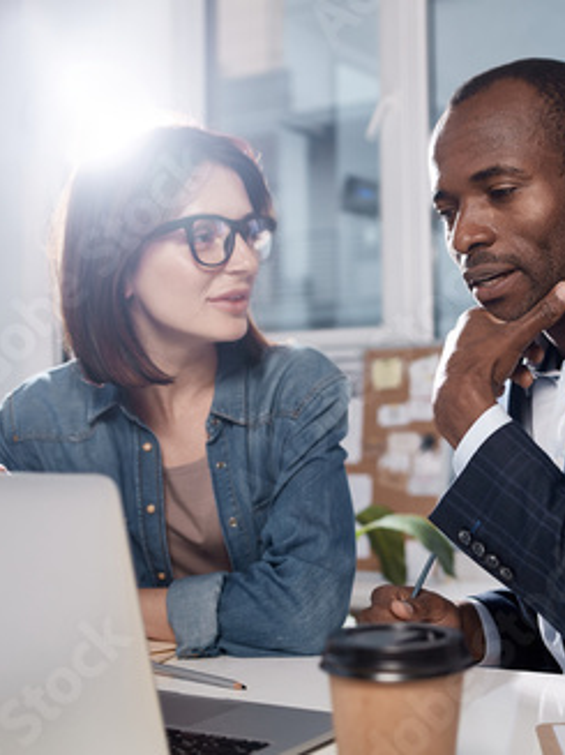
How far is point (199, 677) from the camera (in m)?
0.933
